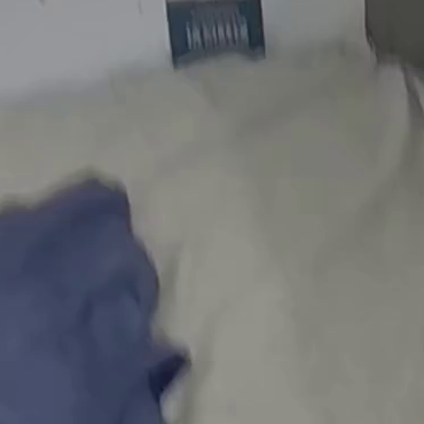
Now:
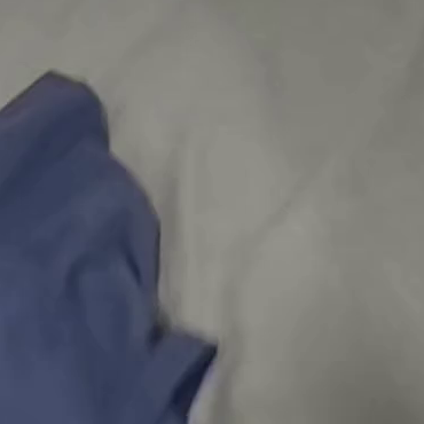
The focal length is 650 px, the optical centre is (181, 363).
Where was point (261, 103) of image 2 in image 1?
[254, 214]
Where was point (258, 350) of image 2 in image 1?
[221, 371]
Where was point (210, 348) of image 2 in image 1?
[183, 357]
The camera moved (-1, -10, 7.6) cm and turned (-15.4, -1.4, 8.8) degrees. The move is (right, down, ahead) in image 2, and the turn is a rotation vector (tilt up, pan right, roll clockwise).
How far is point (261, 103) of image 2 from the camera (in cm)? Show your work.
Same point in image 1: (254, 214)
Lens distortion: too large to triangulate
Estimated depth ≈ 40.7 cm
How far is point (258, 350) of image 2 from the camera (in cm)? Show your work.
Same point in image 1: (221, 371)
Lens distortion: small
With the camera's turn undone = (221, 371) rotated by (15.4, 1.4, -8.8) degrees = (226, 185)
Shift in y = 185 − 350 = -165 px
Pixels from centre = 185 − 363 = -178 px
Depth = (focal length × move down − pixels from centre × move ahead) / shift = (650 × (-10) − (-178) × 7.6) / (-165) = (-6500 − (-1352.8)) / (-165) = -5147.2 / (-165) = 31.2 cm
